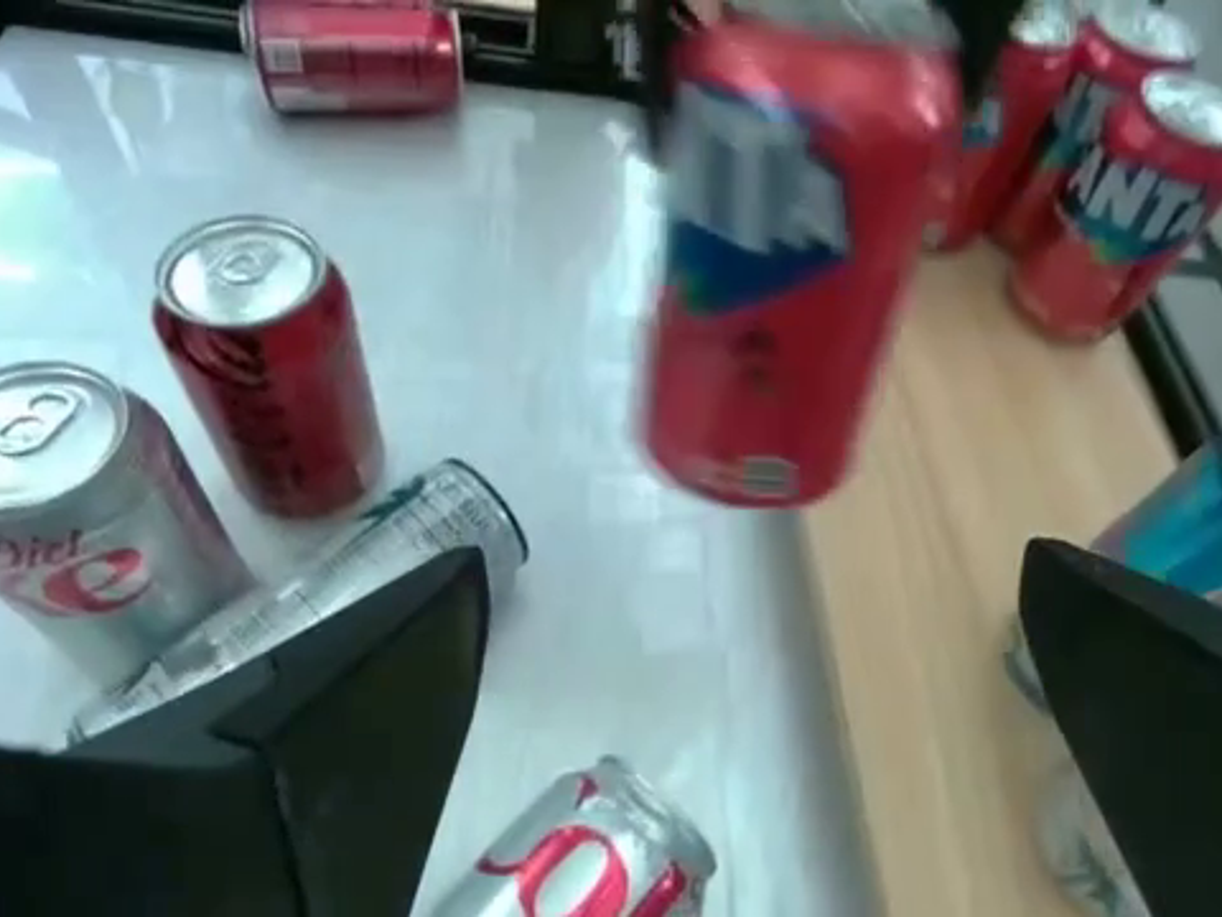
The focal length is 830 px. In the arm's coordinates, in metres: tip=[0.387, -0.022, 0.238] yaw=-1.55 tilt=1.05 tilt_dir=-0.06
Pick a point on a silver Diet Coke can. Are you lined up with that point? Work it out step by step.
Silver Diet Coke can: at (39, 510)
Spot straight below the gripper: (624, 889)
Error right in the picture ~ -0.170 m
Error up in the picture ~ 0.075 m
Picture right, in the arm's axes = (cos(yaw), sin(yaw)) = (cos(-1.55), sin(-1.55)) = (0.021, -1.000)
Picture up, in the arm's axes = (-sin(yaw), cos(yaw)) = (1.000, 0.021)
Move = error right * picture right + error up * picture up = -0.170 * (0.021, -1.000) + 0.075 * (1.000, 0.021) = (0.071, 0.172) m
Target = tip + move = (0.387, -0.022) + (0.071, 0.172) = (0.458, 0.150) m
Length of the move = sqrt(0.071**2 + 0.172**2) = 0.186 m
Lined up (within 0.02 m)? 0.186 >= 0.02, so no
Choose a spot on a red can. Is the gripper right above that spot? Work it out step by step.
Red can: at (258, 357)
Spot straight below the gripper: (624, 889)
Error right in the picture ~ -0.135 m
Error up in the picture ~ 0.143 m
Picture right, in the arm's axes = (cos(yaw), sin(yaw)) = (cos(-1.55), sin(-1.55)) = (0.021, -1.000)
Picture up, in the arm's axes = (-sin(yaw), cos(yaw)) = (1.000, 0.021)
Move = error right * picture right + error up * picture up = -0.135 * (0.021, -1.000) + 0.143 * (1.000, 0.021) = (0.140, 0.138) m
Target = tip + move = (0.387, -0.022) + (0.140, 0.138) = (0.527, 0.116) m
Length of the move = sqrt(0.140**2 + 0.138**2) = 0.197 m
Lined up (within 0.02 m)? 0.197 >= 0.02, so no
